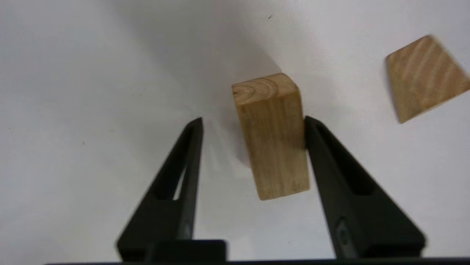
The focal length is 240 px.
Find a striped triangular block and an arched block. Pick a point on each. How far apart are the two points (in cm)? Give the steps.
Striped triangular block: pixel (422, 77), depth ≈ 12.2 cm
Arched block: pixel (273, 140), depth ≈ 12.0 cm
Gap in the image plane ≈ 8.5 cm
Depth gap = 12.2 - 12.0 = 0.2 cm
Distance = √(gap in the image plane² + depth gap²) = √(8.5² + 0.2²) = 8.5 cm
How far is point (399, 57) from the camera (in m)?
0.13
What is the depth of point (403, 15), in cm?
12.0
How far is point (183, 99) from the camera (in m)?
0.13
